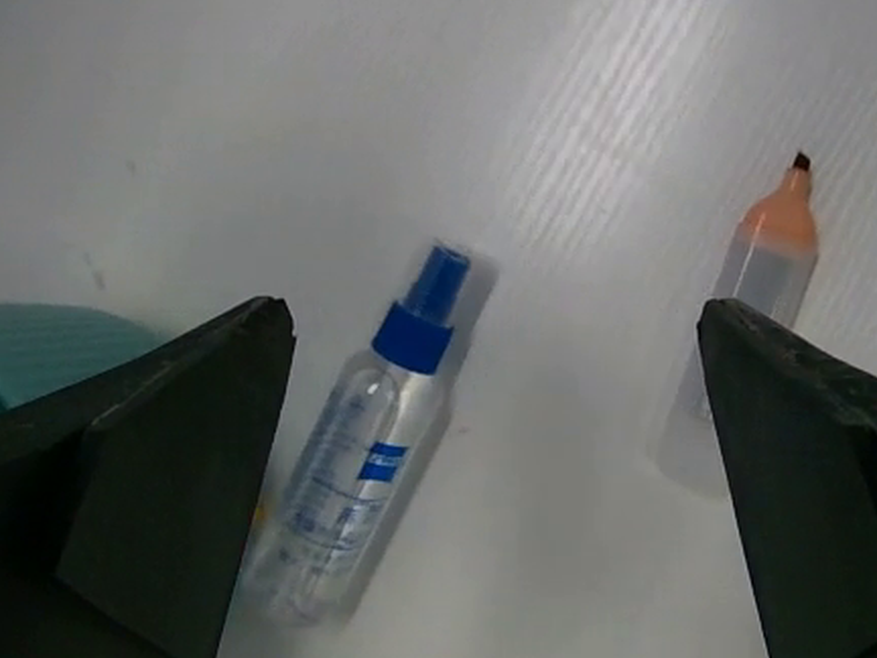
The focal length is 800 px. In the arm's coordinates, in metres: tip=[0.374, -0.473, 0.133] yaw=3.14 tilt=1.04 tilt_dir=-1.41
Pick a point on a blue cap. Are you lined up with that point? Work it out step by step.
Blue cap: pixel (415, 336)
Going straight down, the gripper lands at: (593, 319)
Offset right in the image ~ -0.052 m
Offset up in the image ~ -0.005 m
Image right, in the arm's axes = (cos(yaw), sin(yaw)) = (cos(3.14), sin(3.14)) = (-1.000, 0.002)
Image up, in the arm's axes = (-sin(yaw), cos(yaw)) = (-0.002, -1.000)
Move = offset right * image right + offset up * image up = -0.052 * (-1.000, 0.002) + (-0.005) * (-0.002, -1.000) = (0.052, 0.005) m
Target = tip + move = (0.374, -0.473) + (0.052, 0.005) = (0.426, -0.468) m
Distance to move = sqrt(0.052**2 + 0.005**2) = 0.052 m
Lined up (within 0.02 m)? 0.052 >= 0.02, so no
